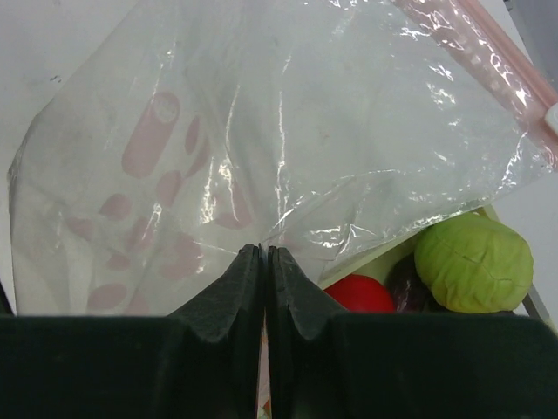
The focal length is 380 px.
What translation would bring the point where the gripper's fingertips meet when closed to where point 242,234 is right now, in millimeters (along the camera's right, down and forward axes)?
(-14, -5, 55)

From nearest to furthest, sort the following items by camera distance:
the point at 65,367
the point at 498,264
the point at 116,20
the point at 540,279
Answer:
the point at 65,367 → the point at 498,264 → the point at 116,20 → the point at 540,279

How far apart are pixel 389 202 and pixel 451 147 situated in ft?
0.123

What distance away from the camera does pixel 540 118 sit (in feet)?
0.530

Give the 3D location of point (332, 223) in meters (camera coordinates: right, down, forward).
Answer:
(0.027, 0.007, 0.189)

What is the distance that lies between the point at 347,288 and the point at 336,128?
0.188 meters

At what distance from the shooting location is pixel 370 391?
0.105 ft

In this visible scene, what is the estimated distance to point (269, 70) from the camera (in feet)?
0.657

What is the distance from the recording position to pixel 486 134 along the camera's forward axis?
0.170m

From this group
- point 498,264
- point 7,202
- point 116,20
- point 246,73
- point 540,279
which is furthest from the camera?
point 540,279

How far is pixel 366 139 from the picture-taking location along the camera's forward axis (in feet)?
0.614

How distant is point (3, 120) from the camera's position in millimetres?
349

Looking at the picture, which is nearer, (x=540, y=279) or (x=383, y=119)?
(x=383, y=119)

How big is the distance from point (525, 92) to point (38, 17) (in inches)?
16.90

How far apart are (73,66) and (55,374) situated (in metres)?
0.424

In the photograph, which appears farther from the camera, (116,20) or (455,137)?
(116,20)

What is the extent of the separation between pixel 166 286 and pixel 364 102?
0.508 feet

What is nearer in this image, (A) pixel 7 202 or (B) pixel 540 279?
(A) pixel 7 202

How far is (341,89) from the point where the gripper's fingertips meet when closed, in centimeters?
9.6

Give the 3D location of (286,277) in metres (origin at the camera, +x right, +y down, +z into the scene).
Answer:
(0.002, 0.019, 0.107)

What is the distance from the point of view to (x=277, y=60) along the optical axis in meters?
0.199

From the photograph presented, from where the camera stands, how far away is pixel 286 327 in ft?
0.262

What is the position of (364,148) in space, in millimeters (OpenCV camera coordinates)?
(42, -30, 188)

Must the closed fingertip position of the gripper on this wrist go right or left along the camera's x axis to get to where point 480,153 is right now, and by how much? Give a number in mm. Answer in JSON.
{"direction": "right", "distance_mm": 97}

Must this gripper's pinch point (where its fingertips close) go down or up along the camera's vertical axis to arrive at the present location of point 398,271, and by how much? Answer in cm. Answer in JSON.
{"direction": "down", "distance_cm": 4.6}

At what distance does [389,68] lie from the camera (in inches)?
7.20

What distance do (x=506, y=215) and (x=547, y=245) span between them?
0.071m
